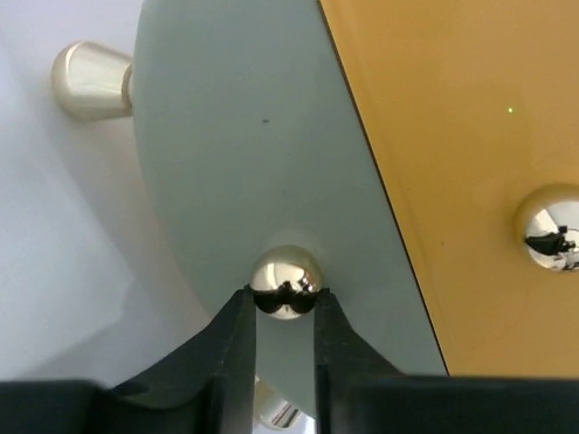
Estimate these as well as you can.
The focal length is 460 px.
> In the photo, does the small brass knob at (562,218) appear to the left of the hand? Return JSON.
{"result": false}
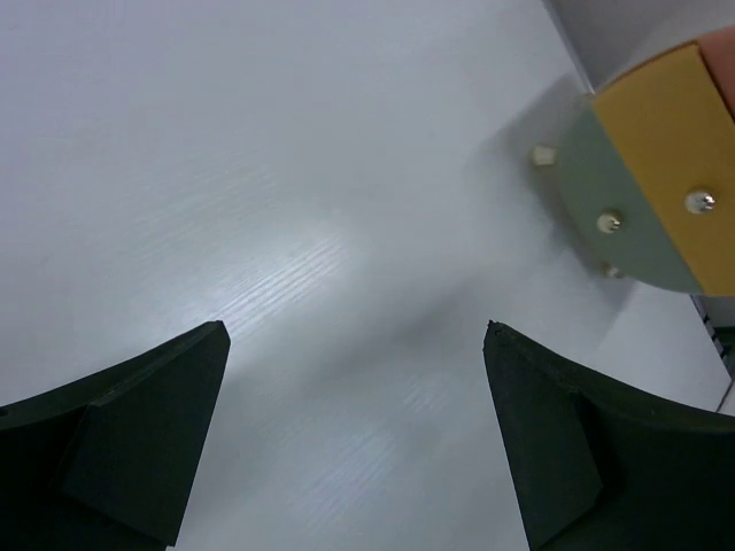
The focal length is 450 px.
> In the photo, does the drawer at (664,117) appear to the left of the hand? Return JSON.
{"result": false}
